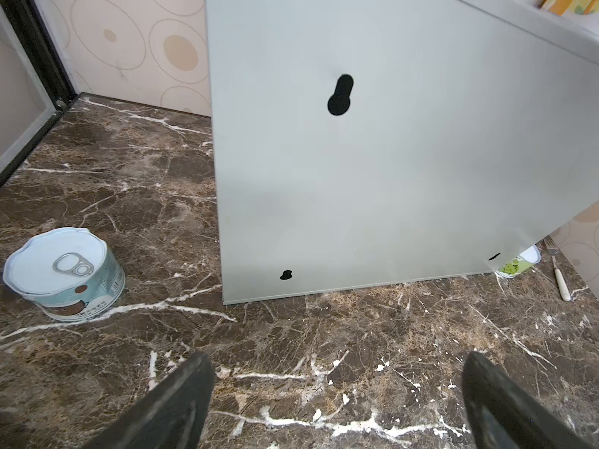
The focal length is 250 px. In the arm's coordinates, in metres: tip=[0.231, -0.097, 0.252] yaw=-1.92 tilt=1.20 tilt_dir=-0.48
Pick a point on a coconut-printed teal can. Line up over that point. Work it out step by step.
Coconut-printed teal can: at (63, 272)
Spot straight below the gripper: (263, 428)
Error right in the picture ≈ -0.219 m
Error up in the picture ≈ 0.110 m
Picture right, in the arm's axes = (cos(yaw), sin(yaw)) = (cos(-1.92), sin(-1.92)) = (-0.342, -0.940)
Picture up, in the arm's axes = (-sin(yaw), cos(yaw)) = (0.940, -0.342)
Move = error right × picture right + error up × picture up = -0.219 × (-0.342, -0.940) + 0.110 × (0.940, -0.342) = (0.178, 0.168) m
Target = tip + move = (0.231, -0.097) + (0.178, 0.168) = (0.409, 0.071) m
Length of the move = √(0.178² + 0.168²) = 0.245 m
Already lined up (within 0.02 m)? 0.245 ≥ 0.02, so no
